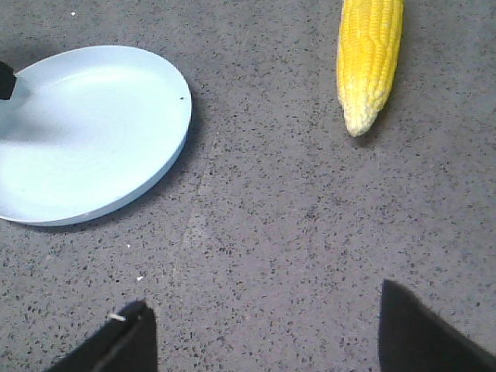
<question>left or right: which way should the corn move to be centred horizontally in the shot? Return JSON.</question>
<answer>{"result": "left"}</answer>
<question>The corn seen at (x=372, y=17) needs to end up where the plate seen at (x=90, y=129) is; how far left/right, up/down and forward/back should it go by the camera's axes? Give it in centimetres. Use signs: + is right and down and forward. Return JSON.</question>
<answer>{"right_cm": -22.7, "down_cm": 8.5, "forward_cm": 1.8}</answer>
